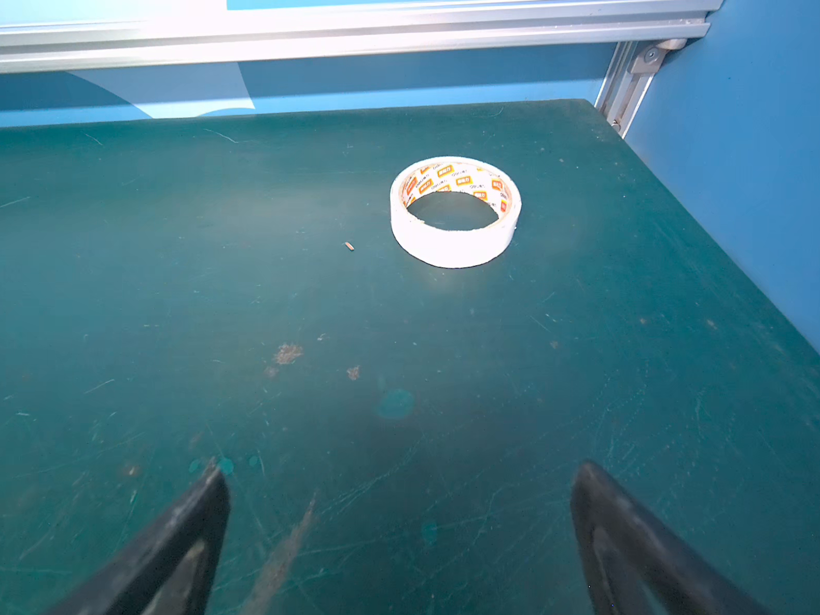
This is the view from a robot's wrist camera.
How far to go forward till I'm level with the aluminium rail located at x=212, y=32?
Approximately 312 millimeters
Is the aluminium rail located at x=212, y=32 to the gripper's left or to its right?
Left
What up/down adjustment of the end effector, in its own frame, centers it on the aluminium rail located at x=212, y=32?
136 millimeters up
